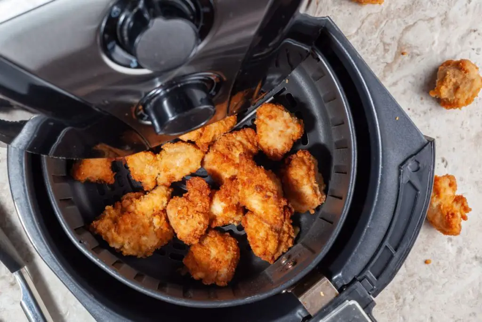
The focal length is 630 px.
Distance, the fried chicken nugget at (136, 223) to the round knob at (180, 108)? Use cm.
It comes to 14.0 centimetres.
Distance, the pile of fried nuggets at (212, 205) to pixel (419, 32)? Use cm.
It comes to 21.9 centimetres.
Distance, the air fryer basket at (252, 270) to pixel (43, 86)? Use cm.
It comes to 22.6 centimetres.
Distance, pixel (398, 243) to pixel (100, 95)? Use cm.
It comes to 22.0 centimetres.
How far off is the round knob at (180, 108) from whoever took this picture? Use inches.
That's 13.3 inches.
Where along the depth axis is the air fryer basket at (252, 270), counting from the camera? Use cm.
It's roughly 48.0 centimetres from the lens.
